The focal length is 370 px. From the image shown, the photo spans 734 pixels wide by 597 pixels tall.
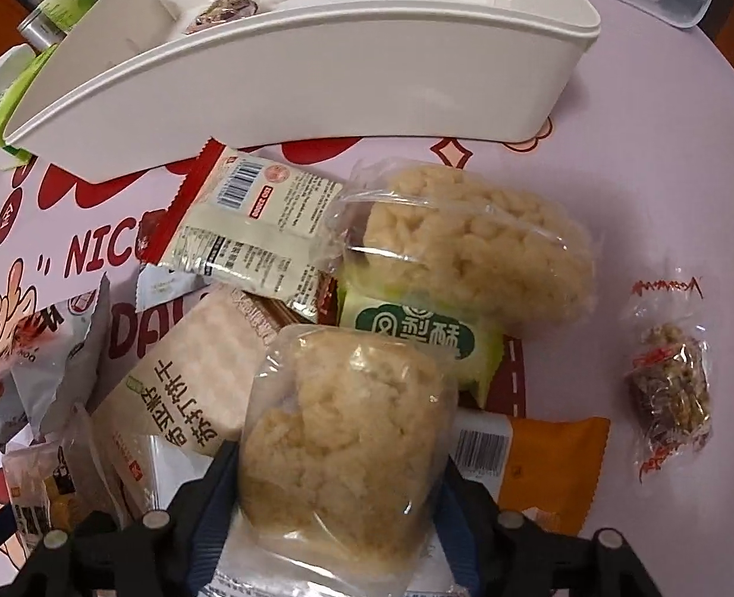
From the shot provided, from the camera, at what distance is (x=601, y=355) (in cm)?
14.1

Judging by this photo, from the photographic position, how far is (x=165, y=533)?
0.060 metres

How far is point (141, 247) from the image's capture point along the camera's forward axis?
181 mm

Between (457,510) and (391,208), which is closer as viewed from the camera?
(457,510)

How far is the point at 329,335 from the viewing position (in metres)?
0.108

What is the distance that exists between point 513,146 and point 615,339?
11.0cm

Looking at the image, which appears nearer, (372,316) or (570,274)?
(570,274)

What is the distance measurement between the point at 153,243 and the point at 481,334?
5.52 inches

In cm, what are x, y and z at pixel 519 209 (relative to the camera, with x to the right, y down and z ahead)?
(5.8, -3.5, 12.6)

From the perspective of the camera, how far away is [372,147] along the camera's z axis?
18.0 cm

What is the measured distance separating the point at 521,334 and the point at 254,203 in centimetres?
12.2

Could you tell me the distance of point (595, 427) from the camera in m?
0.120

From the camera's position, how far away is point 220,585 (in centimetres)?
9.0

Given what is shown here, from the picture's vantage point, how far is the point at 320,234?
0.147m

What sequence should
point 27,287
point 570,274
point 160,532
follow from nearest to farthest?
1. point 160,532
2. point 570,274
3. point 27,287

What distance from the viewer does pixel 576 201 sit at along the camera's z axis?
0.162 meters

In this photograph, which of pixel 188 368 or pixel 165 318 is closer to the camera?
pixel 188 368

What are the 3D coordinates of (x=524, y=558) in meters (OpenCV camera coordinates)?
(0.035, 0.053, 0.057)

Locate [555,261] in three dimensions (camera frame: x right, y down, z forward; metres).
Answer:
(0.064, -0.015, 0.112)

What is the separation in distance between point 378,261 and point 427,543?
0.093 m

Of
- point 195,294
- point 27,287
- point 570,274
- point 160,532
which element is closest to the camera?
point 160,532

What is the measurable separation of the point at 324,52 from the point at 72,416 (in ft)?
0.629

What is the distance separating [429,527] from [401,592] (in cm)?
2.4
